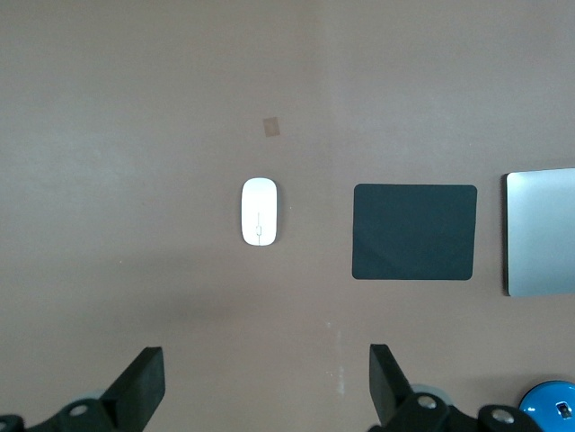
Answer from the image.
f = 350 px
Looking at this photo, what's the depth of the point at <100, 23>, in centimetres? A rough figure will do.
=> 56 centimeters
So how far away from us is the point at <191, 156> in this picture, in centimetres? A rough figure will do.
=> 58 centimeters
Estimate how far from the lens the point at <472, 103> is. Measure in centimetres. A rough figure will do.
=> 57 centimeters
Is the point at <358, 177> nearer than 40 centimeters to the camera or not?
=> nope
